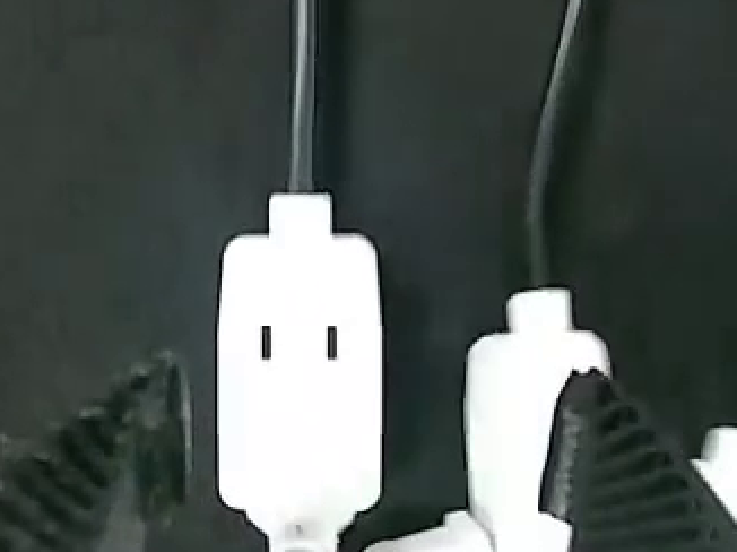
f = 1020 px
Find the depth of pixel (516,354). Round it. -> Approx. 0.17 m.
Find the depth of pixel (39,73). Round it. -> Approx. 0.19 m.
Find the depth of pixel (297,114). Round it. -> Approx. 0.19 m.
